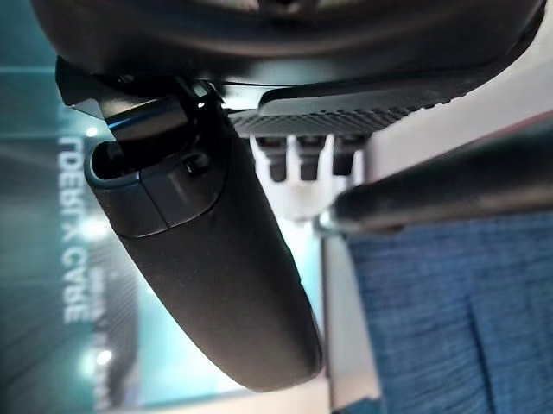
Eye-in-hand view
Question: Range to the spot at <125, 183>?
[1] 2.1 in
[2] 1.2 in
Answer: 1

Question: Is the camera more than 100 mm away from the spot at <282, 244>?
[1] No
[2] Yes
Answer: 1

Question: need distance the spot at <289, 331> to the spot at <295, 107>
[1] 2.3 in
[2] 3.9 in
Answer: 1

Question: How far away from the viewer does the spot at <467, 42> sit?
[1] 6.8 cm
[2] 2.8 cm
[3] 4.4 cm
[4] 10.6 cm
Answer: 3

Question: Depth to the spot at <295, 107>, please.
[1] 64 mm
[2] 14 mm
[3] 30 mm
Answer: 1

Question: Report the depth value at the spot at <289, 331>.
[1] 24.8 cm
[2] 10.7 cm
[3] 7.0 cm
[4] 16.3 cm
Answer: 3

